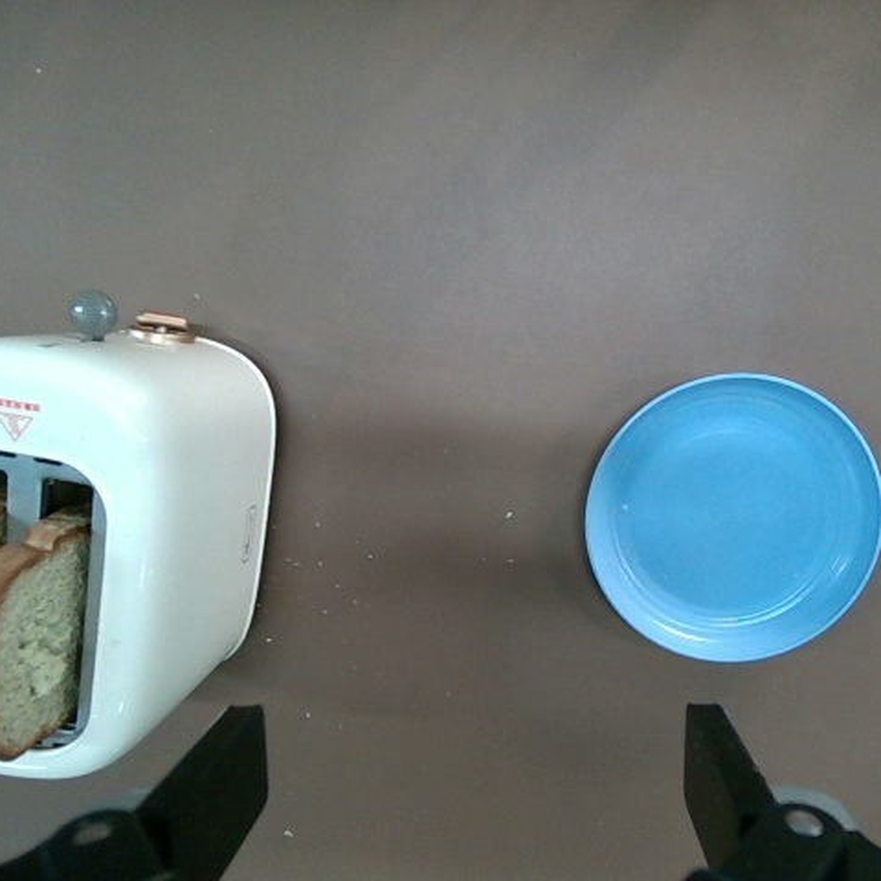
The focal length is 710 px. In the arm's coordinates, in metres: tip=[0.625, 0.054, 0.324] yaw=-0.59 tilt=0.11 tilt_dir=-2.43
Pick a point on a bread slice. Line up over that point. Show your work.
Bread slice: at (13, 650)
Spot straight below the gripper: (522, 447)
Error right in the picture ≈ -0.220 m
Error up in the picture ≈ -0.051 m
Picture right, in the arm's axes = (cos(yaw), sin(yaw)) = (cos(-0.59), sin(-0.59)) = (0.831, -0.556)
Picture up, in the arm's axes = (-sin(yaw), cos(yaw)) = (0.556, 0.831)
Move = error right * picture right + error up * picture up = -0.220 * (0.831, -0.556) + (-0.051) * (0.556, 0.831) = (-0.211, 0.080) m
New position = tip + move = (0.625, 0.054) + (-0.211, 0.080) = (0.414, 0.134) m
Length of the move = sqrt((-0.211)^2 + 0.080^2) = 0.226 m
Lined up to begin with (within 0.02 m)? 0.226 >= 0.02, so no
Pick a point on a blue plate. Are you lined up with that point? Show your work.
Blue plate: at (735, 500)
Spot straight below the gripper: (522, 447)
Error right in the picture ≈ 0.146 m
Error up in the picture ≈ -0.038 m
Picture right, in the arm's axes = (cos(yaw), sin(yaw)) = (cos(-0.59), sin(-0.59)) = (0.831, -0.556)
Picture up, in the arm's axes = (-sin(yaw), cos(yaw)) = (0.556, 0.831)
Move = error right * picture right + error up * picture up = 0.146 * (0.831, -0.556) + (-0.038) * (0.556, 0.831) = (0.100, -0.113) m
New position = tip + move = (0.625, 0.054) + (0.100, -0.113) = (0.725, -0.059) m
Length of the move = sqrt(0.100^2 + (-0.113)^2) = 0.151 m
Lined up (within 0.02 m)? 0.151 >= 0.02, so no
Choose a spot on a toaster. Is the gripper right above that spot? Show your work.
Toaster: at (144, 423)
Spot straight below the gripper: (522, 447)
Error right in the picture ≈ -0.173 m
Error up in the picture ≈ 0.044 m
Picture right, in the arm's axes = (cos(yaw), sin(yaw)) = (cos(-0.59), sin(-0.59)) = (0.831, -0.556)
Picture up, in the arm's axes = (-sin(yaw), cos(yaw)) = (0.556, 0.831)
Move = error right * picture right + error up * picture up = -0.173 * (0.831, -0.556) + 0.044 * (0.556, 0.831) = (-0.119, 0.133) m
New position = tip + move = (0.625, 0.054) + (-0.119, 0.133) = (0.506, 0.187) m
Length of the move = sqrt((-0.119)^2 + 0.133^2) = 0.178 m
Lined up (within 0.02 m)? 0.178 >= 0.02, so no
